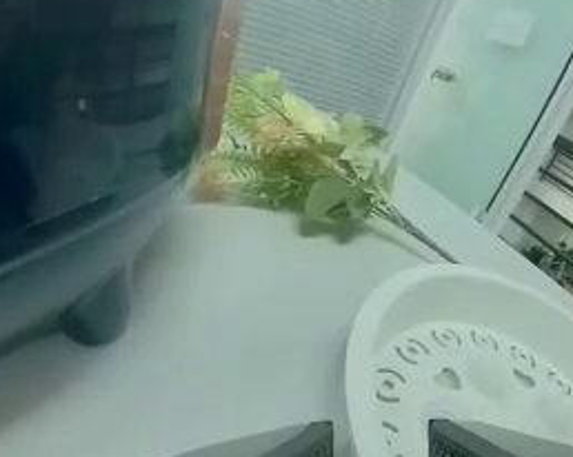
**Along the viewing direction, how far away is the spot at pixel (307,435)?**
about 9.1 centimetres

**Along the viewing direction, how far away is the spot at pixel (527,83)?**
about 142.3 centimetres

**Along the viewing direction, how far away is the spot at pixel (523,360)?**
about 16.0 centimetres

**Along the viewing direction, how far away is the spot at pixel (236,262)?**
about 22.0 centimetres

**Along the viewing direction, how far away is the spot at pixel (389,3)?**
about 93.9 centimetres

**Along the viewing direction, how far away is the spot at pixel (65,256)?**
about 9.6 centimetres

